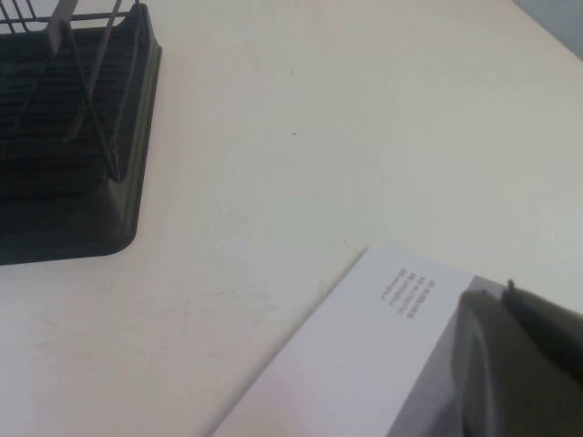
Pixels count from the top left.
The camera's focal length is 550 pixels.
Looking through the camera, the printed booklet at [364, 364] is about 9.6 inches away.
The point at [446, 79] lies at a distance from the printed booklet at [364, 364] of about 12.0 inches.
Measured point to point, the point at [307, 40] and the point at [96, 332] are 14.3 inches apart.
